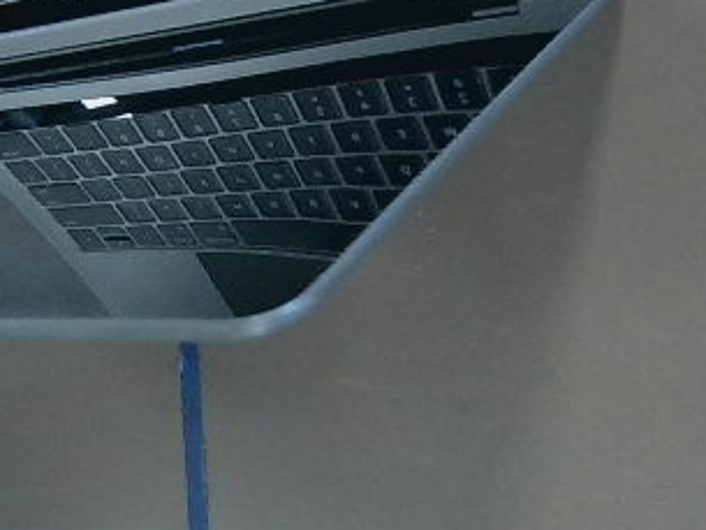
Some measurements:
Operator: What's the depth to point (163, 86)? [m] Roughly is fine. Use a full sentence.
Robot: The estimated depth of point (163, 86) from the camera is 0.39 m.
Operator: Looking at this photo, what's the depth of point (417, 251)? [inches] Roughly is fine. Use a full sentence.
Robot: Point (417, 251) sits 14 in from the camera.
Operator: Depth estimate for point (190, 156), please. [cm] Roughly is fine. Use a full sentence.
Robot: From the viewpoint of this photo, point (190, 156) is 40 cm away.
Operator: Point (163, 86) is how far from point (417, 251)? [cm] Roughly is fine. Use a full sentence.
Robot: Point (417, 251) and point (163, 86) sit about 12 cm from each other.
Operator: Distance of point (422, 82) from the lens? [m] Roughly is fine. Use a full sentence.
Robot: The distance between the lens and point (422, 82) is 0.35 m.
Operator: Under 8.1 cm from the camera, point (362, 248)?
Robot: No
